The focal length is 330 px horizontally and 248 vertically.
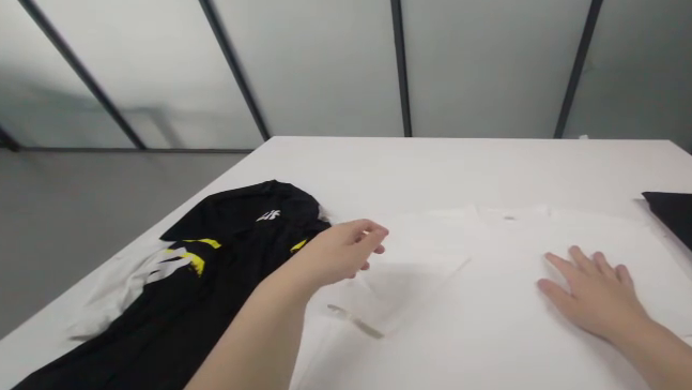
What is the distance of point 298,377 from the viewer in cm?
42.6

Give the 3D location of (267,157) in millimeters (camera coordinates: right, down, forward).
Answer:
(-198, -137, 987)

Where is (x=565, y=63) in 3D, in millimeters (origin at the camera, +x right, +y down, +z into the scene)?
(1233, -996, 1593)

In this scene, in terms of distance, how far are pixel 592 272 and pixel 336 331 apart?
0.376 meters

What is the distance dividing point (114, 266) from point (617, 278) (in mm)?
783

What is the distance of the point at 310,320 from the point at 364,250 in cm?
16.1

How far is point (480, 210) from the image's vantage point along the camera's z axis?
629 mm

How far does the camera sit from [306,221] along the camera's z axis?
635 millimetres

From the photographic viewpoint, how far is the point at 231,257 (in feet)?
2.065

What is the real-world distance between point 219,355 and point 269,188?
53.3cm

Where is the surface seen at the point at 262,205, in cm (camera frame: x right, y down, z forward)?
(-16.1, 2.6, 76.2)

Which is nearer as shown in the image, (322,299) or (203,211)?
(322,299)

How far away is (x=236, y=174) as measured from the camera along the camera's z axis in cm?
93.8

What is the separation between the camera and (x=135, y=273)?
63.5cm

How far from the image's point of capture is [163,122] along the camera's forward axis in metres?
2.970

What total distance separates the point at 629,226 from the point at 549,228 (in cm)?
15.0

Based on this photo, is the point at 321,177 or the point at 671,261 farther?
the point at 321,177

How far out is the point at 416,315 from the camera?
0.462m

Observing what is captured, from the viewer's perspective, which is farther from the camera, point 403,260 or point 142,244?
point 142,244

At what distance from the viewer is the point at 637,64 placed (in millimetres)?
1487

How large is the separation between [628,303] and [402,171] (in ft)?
1.816
